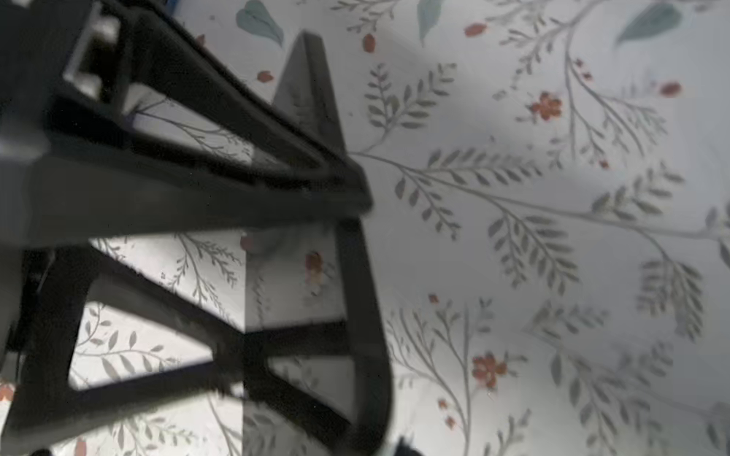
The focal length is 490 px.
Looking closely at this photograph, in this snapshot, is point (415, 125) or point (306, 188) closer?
point (306, 188)

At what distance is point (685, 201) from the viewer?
246mm

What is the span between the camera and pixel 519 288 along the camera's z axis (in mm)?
232

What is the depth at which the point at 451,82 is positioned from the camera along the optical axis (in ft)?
0.82

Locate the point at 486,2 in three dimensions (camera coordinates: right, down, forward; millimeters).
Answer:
(55, -103, 259)

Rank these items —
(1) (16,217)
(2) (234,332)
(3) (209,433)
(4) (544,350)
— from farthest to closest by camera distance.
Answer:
(4) (544,350)
(3) (209,433)
(2) (234,332)
(1) (16,217)

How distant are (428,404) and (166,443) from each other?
0.365 feet

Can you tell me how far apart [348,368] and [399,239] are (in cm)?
14.0

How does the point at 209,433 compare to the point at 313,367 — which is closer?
the point at 313,367

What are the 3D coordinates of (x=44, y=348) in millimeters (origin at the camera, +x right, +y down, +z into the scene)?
(-89, 32, 121)

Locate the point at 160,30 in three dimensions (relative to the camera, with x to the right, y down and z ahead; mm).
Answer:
(-41, -38, 91)

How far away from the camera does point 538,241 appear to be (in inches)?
9.31

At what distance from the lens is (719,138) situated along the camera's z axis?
252 mm

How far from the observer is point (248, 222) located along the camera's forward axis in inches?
3.41

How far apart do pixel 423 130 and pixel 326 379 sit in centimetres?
16.1

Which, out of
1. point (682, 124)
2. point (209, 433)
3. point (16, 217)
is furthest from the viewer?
point (682, 124)

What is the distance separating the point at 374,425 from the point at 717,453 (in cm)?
18.8

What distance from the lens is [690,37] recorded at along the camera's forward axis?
0.859 feet

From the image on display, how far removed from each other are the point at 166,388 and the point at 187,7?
0.20 metres

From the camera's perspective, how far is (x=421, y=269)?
0.23 m

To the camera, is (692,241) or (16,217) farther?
(692,241)

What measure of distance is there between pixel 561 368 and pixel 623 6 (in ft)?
0.52

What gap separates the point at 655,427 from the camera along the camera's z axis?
0.23m
